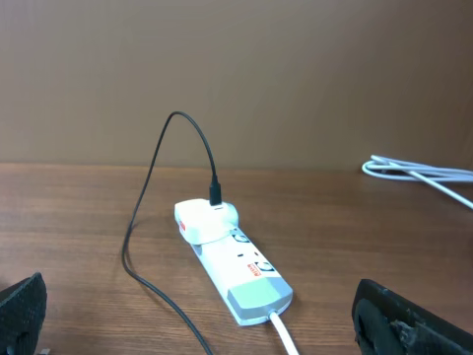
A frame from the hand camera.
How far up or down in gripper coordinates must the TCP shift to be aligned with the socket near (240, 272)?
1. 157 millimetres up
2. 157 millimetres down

2

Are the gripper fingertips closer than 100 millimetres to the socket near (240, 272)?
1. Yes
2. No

2

